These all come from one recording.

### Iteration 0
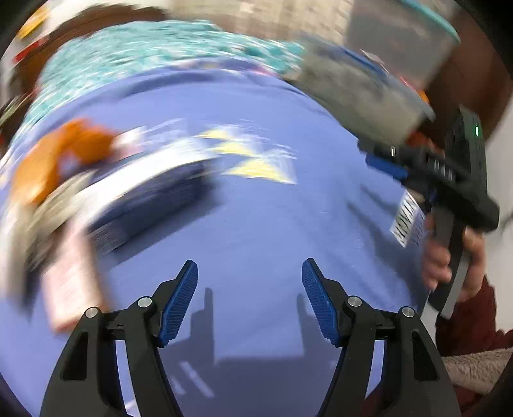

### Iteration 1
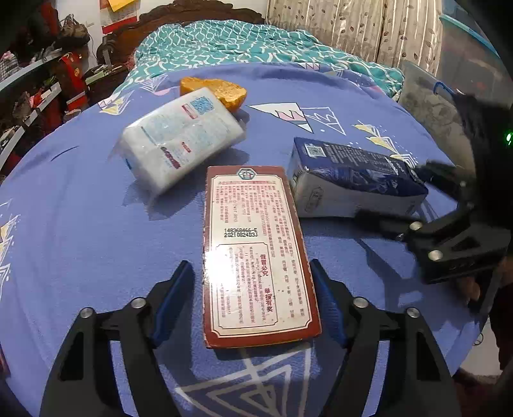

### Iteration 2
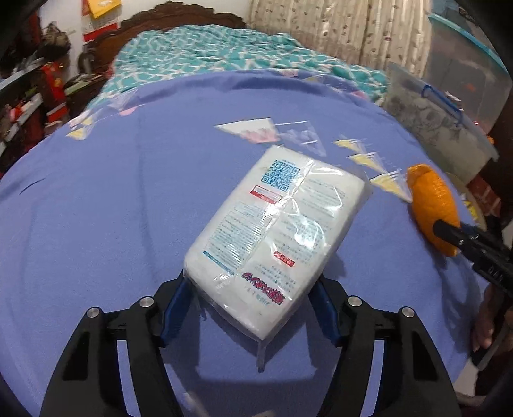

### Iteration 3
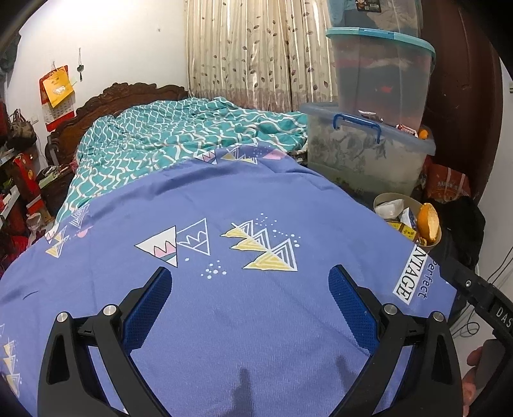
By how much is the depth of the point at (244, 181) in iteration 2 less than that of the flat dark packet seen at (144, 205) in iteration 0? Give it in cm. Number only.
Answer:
2.4
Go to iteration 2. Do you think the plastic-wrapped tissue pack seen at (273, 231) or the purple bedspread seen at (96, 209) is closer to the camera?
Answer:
plastic-wrapped tissue pack

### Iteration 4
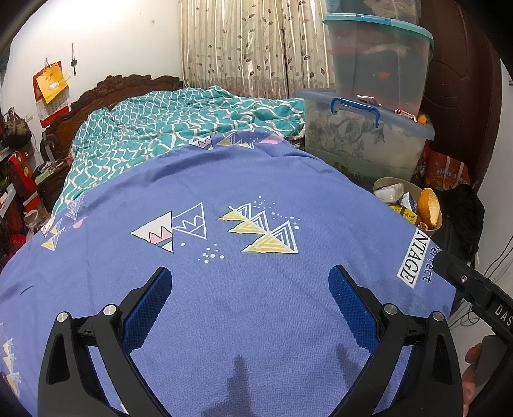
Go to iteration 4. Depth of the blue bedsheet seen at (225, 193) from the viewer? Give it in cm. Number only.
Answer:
39.9
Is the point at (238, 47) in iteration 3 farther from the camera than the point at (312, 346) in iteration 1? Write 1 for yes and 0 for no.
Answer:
1
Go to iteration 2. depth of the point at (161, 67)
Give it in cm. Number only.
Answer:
67.5
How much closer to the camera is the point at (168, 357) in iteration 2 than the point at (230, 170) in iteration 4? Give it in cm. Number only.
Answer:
38.2
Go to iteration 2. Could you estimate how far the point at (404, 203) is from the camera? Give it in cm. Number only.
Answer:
19.7
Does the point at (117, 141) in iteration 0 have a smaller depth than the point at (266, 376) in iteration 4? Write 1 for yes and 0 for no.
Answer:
0
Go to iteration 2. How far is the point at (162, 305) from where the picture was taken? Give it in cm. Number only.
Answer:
7.4
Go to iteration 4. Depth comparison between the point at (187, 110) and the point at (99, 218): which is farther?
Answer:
point at (187, 110)
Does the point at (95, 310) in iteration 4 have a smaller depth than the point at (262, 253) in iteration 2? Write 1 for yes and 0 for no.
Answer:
0
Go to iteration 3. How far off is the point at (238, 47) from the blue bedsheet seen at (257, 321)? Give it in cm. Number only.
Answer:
189.7
